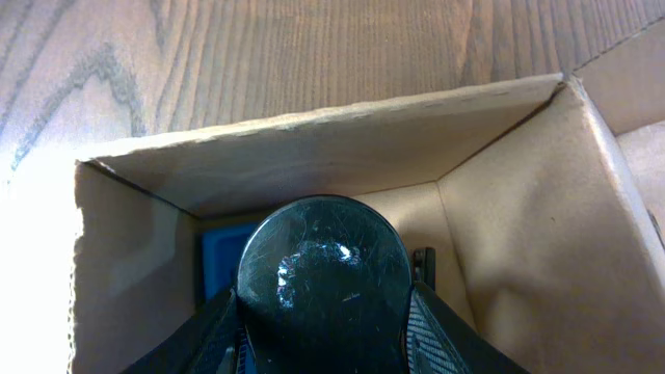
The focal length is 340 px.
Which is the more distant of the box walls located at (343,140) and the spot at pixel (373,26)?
The spot at pixel (373,26)
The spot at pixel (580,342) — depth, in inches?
~4.2 in
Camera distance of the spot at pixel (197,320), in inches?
~2.7 in
